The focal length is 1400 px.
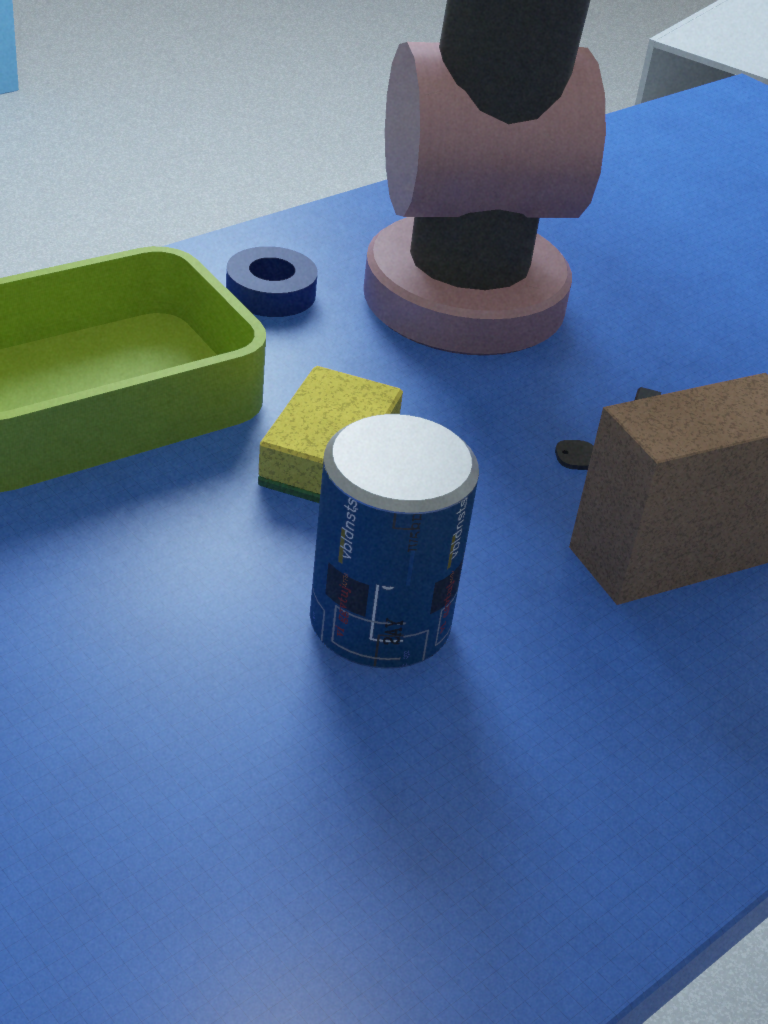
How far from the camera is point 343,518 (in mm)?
649

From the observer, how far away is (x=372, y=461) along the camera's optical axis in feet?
2.141

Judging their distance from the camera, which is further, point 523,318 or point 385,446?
point 523,318

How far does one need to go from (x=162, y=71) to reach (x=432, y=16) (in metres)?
0.813

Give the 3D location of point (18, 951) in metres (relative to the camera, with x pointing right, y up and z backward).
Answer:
(-0.147, -0.177, -0.562)

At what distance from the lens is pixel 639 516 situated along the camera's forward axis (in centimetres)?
71.8

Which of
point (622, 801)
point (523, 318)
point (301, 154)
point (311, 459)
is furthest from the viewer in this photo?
point (301, 154)

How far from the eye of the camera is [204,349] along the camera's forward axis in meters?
0.902

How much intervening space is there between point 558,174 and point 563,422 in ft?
0.507

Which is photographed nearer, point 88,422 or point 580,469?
point 88,422

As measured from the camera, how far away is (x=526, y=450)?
857 millimetres

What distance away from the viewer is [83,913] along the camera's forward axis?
578 mm

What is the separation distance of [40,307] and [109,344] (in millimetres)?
49

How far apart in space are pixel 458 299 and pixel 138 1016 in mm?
524

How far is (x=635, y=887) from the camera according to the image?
61.6 cm

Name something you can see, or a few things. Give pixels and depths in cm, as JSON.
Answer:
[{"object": "box", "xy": [676, 489], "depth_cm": 71.4}]

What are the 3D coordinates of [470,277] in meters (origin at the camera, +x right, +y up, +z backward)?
(0.057, 0.156, -0.926)

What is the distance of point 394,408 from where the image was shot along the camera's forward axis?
829mm
